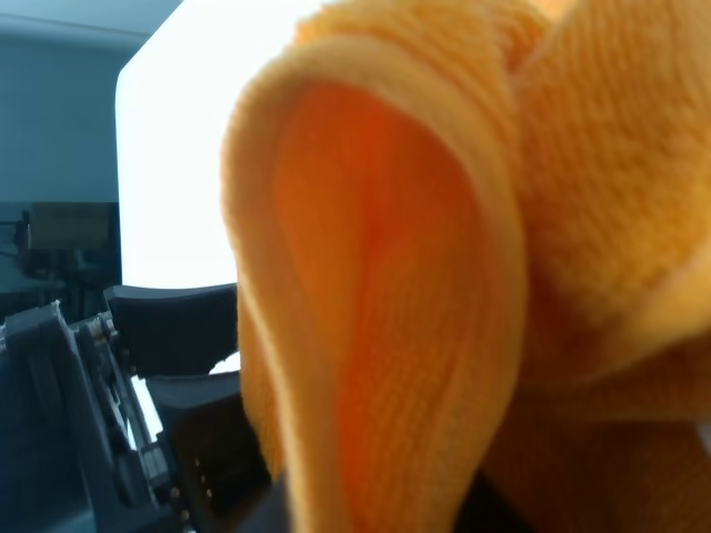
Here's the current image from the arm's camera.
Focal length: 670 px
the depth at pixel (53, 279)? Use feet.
Around 7.4 feet.
